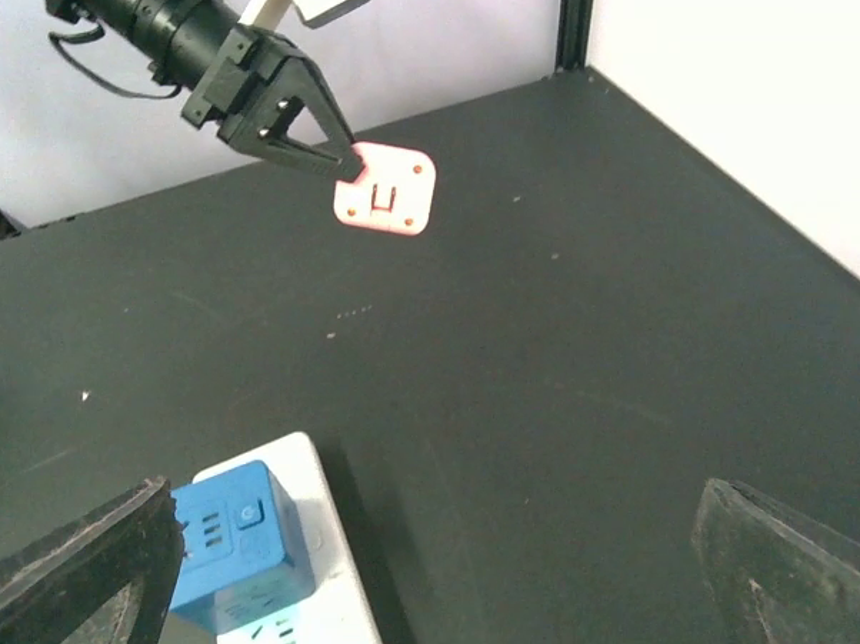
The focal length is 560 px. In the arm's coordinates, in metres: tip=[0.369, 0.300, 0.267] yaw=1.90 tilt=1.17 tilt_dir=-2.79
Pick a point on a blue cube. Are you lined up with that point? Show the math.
Blue cube: pixel (236, 546)
Spot straight below the gripper: below the picture
Gap right in the picture ≈ -0.105 m
Gap up in the picture ≈ 0.054 m
Picture right, in the arm's axes = (cos(yaw), sin(yaw)) = (cos(1.90), sin(1.90)) = (-0.323, 0.946)
Picture up, in the arm's axes = (-sin(yaw), cos(yaw)) = (-0.946, -0.323)
Move = gap right · picture right + gap up · picture up = -0.105 · (-0.323, 0.946) + 0.054 · (-0.946, -0.323) = (-0.017, -0.117) m
Target = tip + move = (0.369, 0.300) + (-0.017, -0.117) = (0.352, 0.183) m
Length of the move = √((-0.017)² + (-0.117)²) = 0.118 m
Lined up (within 0.02 m)? 0.118 ≥ 0.02, so no
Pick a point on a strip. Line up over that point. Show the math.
Strip: pixel (346, 601)
Spot straight below the gripper: below the picture
Gap right in the picture ≈ -0.061 m
Gap up in the picture ≈ 0.043 m
Picture right, in the arm's axes = (cos(yaw), sin(yaw)) = (cos(1.90), sin(1.90)) = (-0.323, 0.946)
Picture up, in the arm's axes = (-sin(yaw), cos(yaw)) = (-0.946, -0.323)
Move = gap right · picture right + gap up · picture up = -0.061 · (-0.323, 0.946) + 0.043 · (-0.946, -0.323) = (-0.021, -0.072) m
Target = tip + move = (0.369, 0.300) + (-0.021, -0.072) = (0.348, 0.228) m
Length of the move = √((-0.021)² + (-0.072)²) = 0.075 m
Lined up to begin with (within 0.02 m)? 0.075 ≥ 0.02, so no
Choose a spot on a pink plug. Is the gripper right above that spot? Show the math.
Pink plug: pixel (385, 192)
Spot straight below the gripper: below the picture
Gap right in the picture ≈ -0.039 m
Gap up in the picture ≈ 0.268 m
Picture right, in the arm's axes = (cos(yaw), sin(yaw)) = (cos(1.90), sin(1.90)) = (-0.323, 0.946)
Picture up, in the arm's axes = (-sin(yaw), cos(yaw)) = (-0.946, -0.323)
Move = gap right · picture right + gap up · picture up = -0.039 · (-0.323, 0.946) + 0.268 · (-0.946, -0.323) = (-0.241, -0.123) m
Target = tip + move = (0.369, 0.300) + (-0.241, -0.123) = (0.128, 0.177) m
Length of the move = √((-0.241)² + (-0.123)²) = 0.271 m
Lined up (within 0.02 m)? 0.271 ≥ 0.02, so no
